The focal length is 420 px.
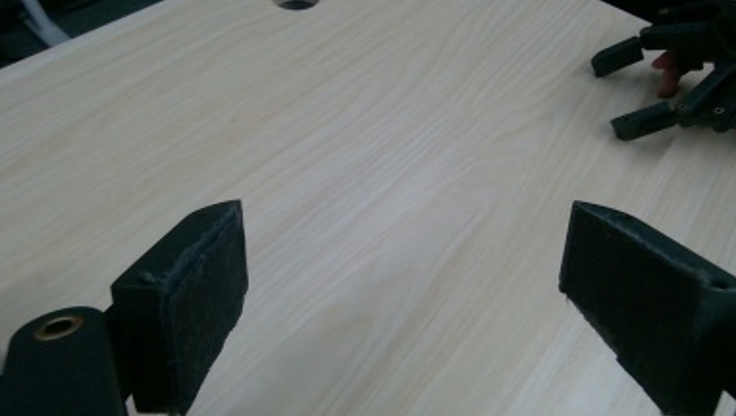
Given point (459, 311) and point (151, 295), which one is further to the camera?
point (459, 311)

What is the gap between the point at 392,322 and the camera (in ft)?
0.82

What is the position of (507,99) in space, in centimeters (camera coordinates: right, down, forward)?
(12.4, -9.7, 36.9)

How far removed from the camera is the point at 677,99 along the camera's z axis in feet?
1.25

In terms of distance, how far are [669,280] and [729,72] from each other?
32.9 centimetres

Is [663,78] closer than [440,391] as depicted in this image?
No

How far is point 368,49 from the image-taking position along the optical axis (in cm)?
39.2

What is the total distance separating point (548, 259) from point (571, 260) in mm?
205

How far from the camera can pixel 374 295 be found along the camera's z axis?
25.8cm

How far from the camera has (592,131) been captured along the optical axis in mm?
353

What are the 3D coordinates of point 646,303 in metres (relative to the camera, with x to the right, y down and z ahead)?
(0.049, 0.017, 0.074)

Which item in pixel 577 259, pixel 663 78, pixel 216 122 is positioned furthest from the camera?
pixel 663 78

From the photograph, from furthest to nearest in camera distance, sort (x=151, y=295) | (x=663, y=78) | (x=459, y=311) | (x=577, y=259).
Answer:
(x=663, y=78), (x=459, y=311), (x=577, y=259), (x=151, y=295)

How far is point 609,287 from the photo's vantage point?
82 millimetres

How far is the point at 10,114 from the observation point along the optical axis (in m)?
0.32

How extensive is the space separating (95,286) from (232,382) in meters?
0.10

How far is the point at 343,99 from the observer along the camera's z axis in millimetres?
352

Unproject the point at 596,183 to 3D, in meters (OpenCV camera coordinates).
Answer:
(0.176, -0.019, 0.322)

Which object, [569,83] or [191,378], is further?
[569,83]

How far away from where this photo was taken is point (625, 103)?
37.6cm

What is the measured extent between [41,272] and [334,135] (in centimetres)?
21.1

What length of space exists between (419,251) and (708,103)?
0.788ft

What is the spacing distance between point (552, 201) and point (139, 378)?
30.0 cm
